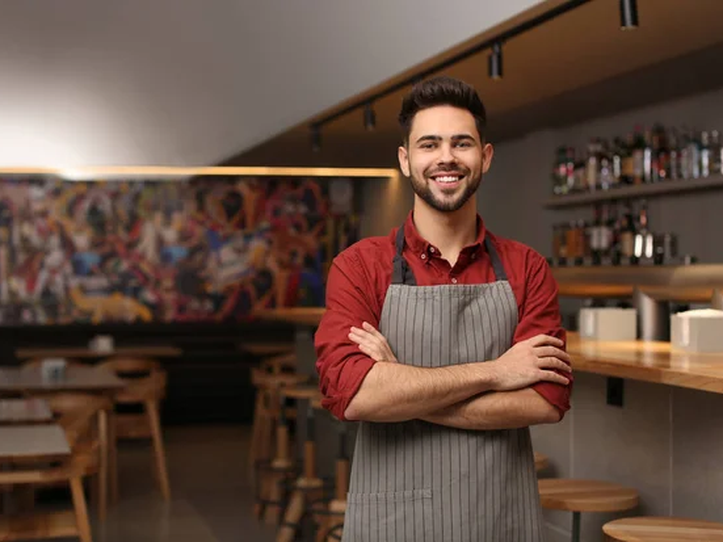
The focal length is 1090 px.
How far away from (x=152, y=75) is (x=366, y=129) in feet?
4.20

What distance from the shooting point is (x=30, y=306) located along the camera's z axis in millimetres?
10627

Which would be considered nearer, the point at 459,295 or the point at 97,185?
the point at 459,295

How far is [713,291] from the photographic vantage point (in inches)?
164

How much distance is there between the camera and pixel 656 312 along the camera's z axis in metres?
4.31

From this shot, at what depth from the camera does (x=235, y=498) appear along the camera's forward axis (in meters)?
7.20

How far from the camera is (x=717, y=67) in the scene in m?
5.21

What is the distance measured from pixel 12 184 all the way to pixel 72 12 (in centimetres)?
623

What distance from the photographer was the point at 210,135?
216 inches

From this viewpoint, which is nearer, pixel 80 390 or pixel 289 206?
pixel 80 390

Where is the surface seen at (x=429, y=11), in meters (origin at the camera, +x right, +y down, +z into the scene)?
(0.30, -1.13, 4.71)

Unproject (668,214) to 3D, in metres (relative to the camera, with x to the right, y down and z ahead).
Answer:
(1.78, -0.33, 6.30)

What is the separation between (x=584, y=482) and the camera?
145 inches

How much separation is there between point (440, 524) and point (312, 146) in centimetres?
468

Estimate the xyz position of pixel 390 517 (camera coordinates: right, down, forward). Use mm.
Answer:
(54, 459, 2024)

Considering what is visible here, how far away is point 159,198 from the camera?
1105 centimetres

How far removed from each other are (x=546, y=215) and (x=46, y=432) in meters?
4.05

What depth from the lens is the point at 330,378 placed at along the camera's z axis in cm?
200

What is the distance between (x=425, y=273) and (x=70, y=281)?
30.0ft

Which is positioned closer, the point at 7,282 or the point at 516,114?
the point at 516,114

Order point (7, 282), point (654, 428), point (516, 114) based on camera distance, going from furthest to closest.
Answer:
point (7, 282), point (516, 114), point (654, 428)

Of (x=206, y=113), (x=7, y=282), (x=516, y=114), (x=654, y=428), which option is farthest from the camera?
(x=7, y=282)

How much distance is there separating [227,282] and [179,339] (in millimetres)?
778
